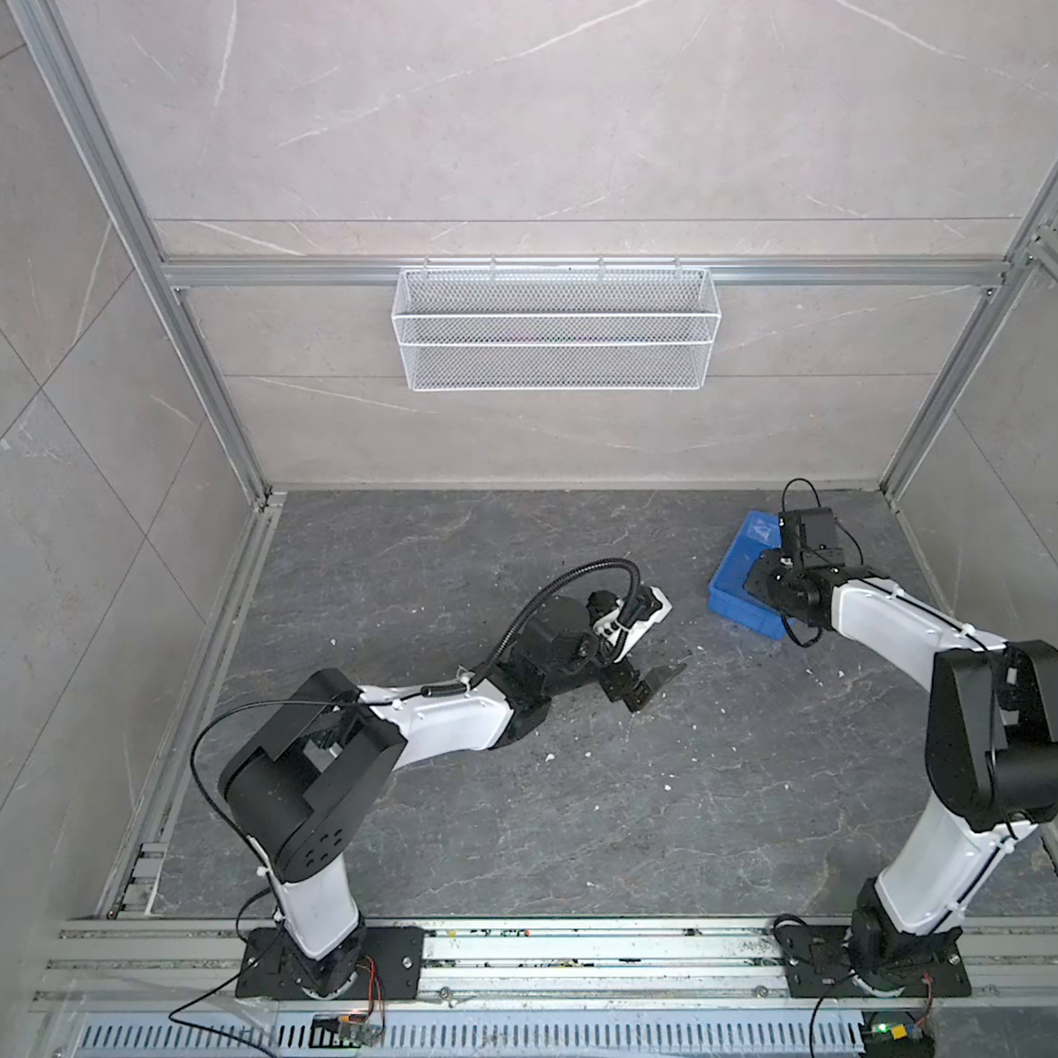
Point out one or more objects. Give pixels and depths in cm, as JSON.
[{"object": "white wire mesh basket", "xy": [644, 339], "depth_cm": 90.0}]
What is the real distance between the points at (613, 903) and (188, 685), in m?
0.712
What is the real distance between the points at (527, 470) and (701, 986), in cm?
83.8
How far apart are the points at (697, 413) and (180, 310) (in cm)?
82.5
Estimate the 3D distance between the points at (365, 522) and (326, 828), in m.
0.771
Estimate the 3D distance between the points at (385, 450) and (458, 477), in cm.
14.2
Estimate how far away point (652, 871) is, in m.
0.816
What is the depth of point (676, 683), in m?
0.982
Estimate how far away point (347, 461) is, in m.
1.228
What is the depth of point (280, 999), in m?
0.733
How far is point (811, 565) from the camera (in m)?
0.772
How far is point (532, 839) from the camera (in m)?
0.838
